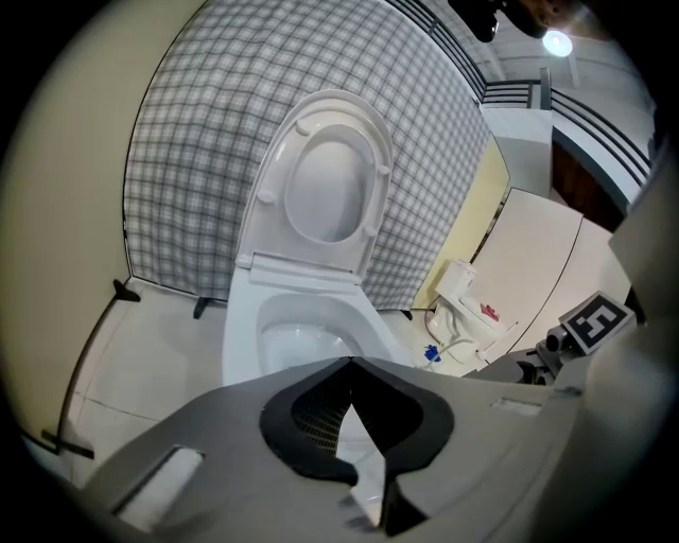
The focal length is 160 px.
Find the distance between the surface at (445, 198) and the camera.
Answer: 89.4 cm, roughly.
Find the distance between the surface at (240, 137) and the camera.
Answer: 41.5 cm, roughly.
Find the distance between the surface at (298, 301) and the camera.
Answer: 40.0 cm, roughly.
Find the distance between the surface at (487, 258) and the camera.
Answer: 139.5 cm, roughly.
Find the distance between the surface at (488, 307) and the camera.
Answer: 95.1 cm, roughly.
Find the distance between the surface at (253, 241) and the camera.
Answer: 35.8 cm, roughly.
